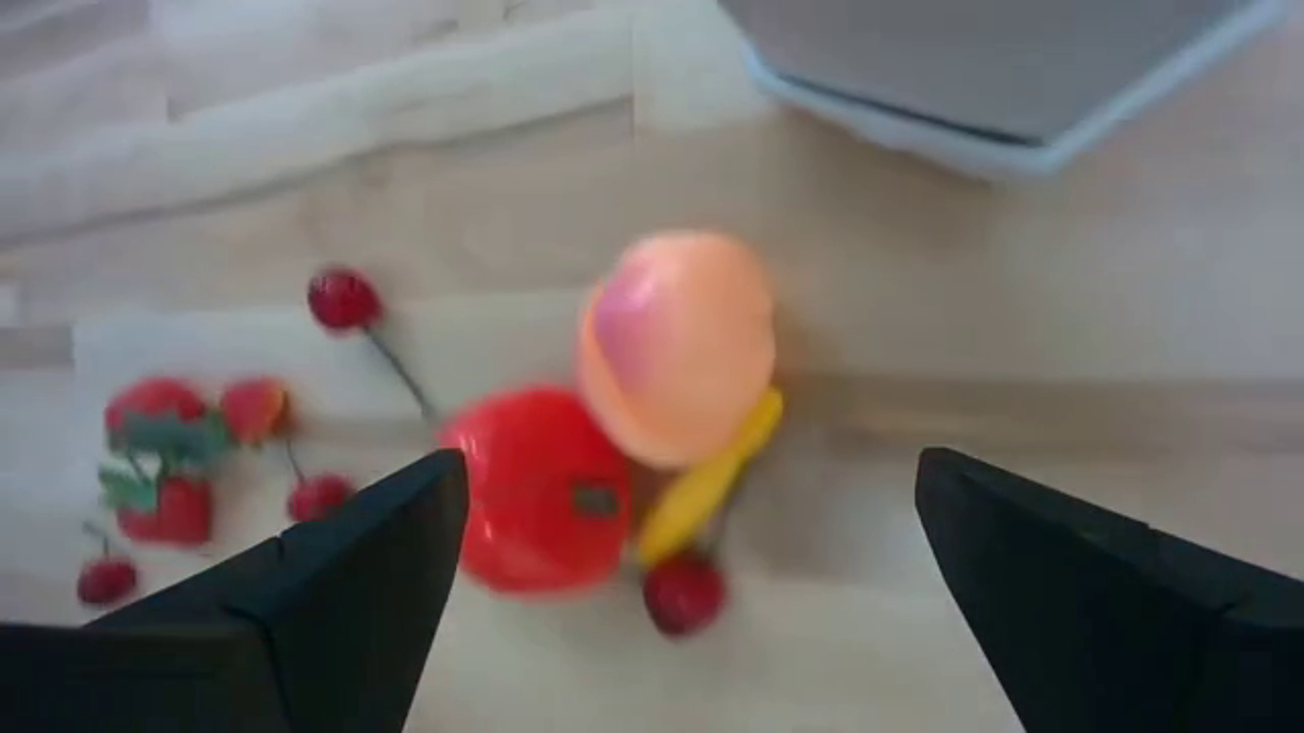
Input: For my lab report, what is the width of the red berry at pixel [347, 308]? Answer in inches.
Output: 0.9
